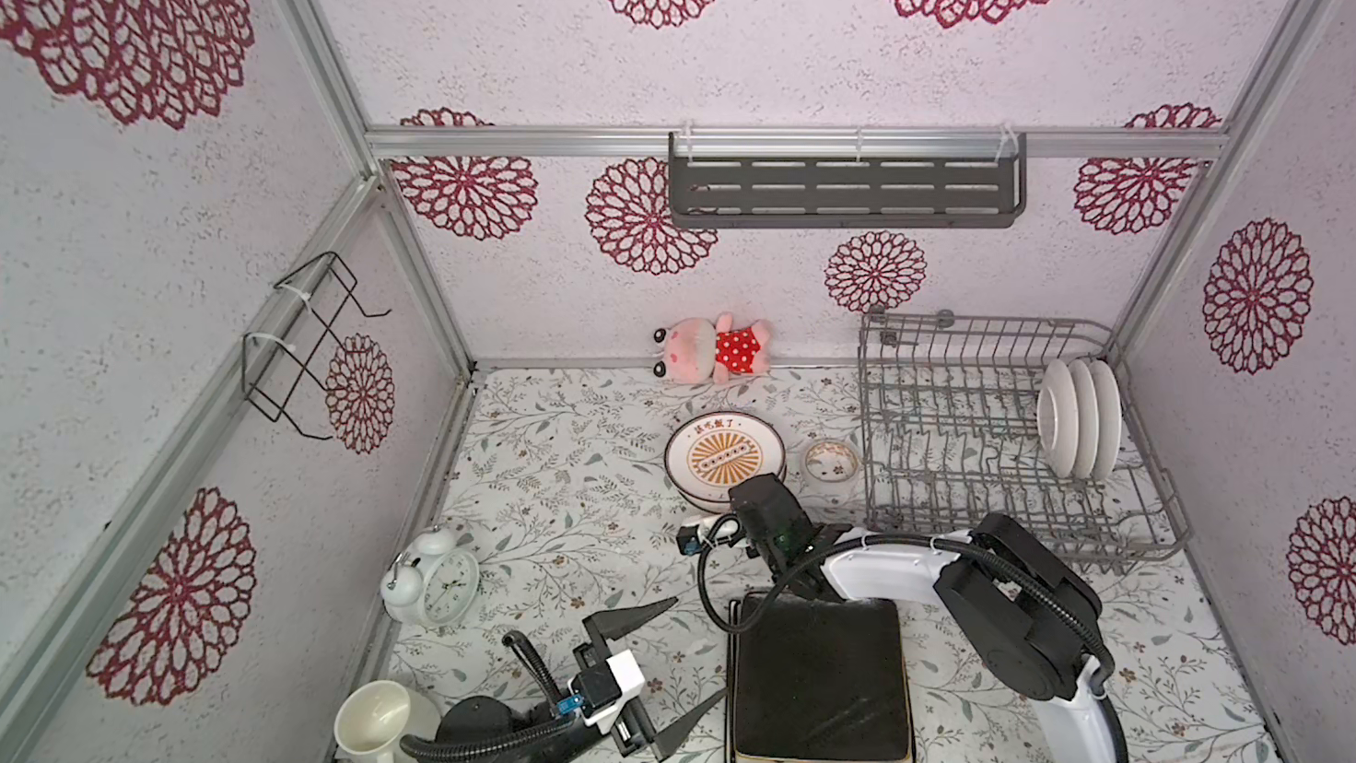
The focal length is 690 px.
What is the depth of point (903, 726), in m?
0.791
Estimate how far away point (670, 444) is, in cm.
102.9
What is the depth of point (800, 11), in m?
0.837
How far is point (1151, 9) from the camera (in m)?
0.839
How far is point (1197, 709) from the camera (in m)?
0.855
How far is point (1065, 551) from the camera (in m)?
0.987
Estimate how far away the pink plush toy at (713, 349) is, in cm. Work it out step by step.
True span ≈ 19.7 cm
Opposite edges: (656, 349), (770, 349)
Span in pixels = 770 − 656 = 114 px
Distance = focal length × true span ÷ span in pixels = 690 × 19.7 ÷ 114 = 119.2 cm
